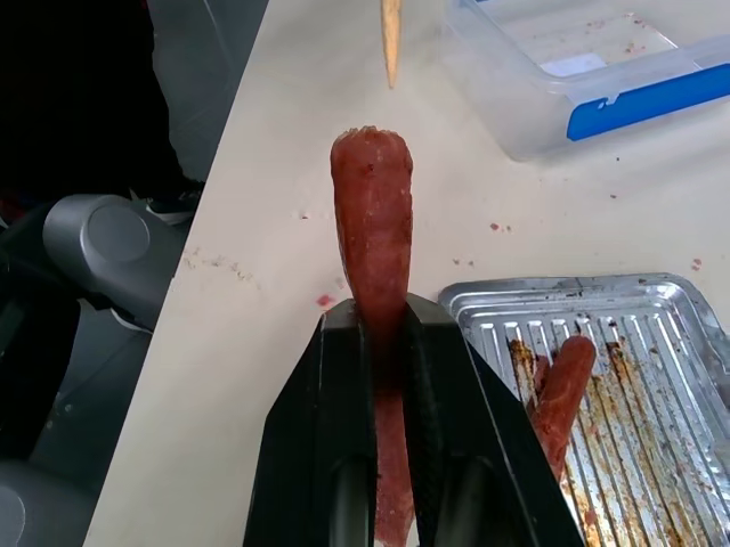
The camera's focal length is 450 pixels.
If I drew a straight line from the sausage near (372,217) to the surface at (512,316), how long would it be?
6.7 in
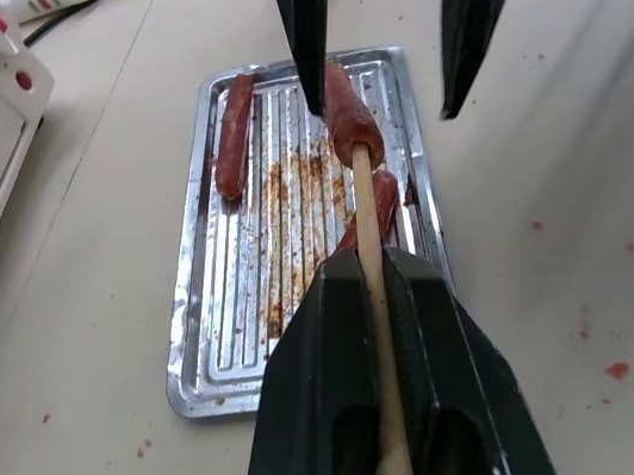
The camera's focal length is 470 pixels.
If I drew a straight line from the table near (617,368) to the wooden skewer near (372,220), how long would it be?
5.6 in
